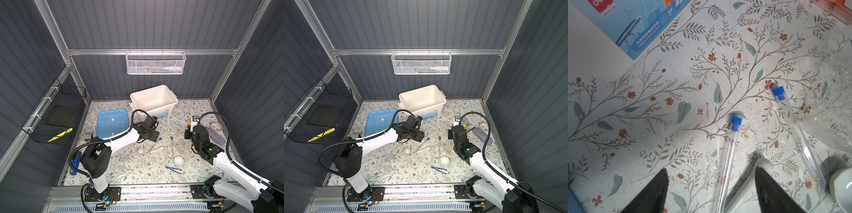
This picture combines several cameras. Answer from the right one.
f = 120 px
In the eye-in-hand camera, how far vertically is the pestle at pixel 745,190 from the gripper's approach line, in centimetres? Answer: down 8.8
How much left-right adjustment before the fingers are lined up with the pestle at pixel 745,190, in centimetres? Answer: right 5.0
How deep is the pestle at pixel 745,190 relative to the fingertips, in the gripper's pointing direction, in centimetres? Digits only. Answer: 4.0
